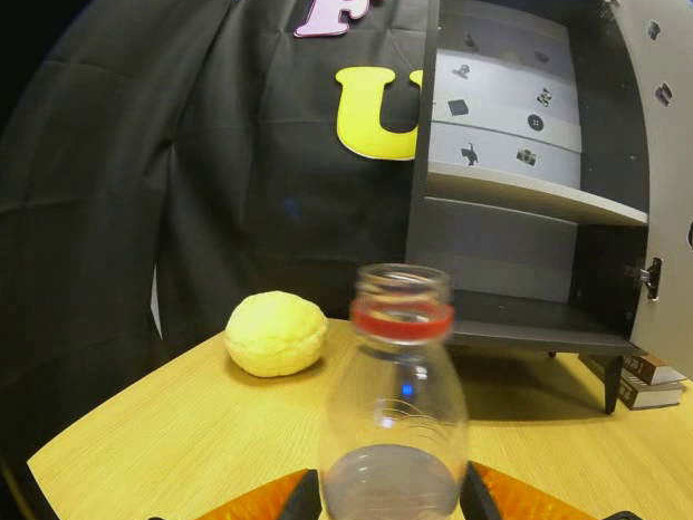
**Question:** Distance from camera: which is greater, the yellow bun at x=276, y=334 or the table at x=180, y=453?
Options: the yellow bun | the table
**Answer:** the yellow bun

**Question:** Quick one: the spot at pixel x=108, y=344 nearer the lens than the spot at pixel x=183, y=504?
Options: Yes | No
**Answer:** No

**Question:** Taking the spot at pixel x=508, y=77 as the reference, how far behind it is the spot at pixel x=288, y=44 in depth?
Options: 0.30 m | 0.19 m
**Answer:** 0.30 m

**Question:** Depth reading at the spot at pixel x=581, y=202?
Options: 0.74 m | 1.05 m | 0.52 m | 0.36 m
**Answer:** 0.36 m

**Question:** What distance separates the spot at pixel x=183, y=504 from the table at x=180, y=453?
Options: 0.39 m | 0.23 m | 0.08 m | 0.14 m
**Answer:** 0.08 m

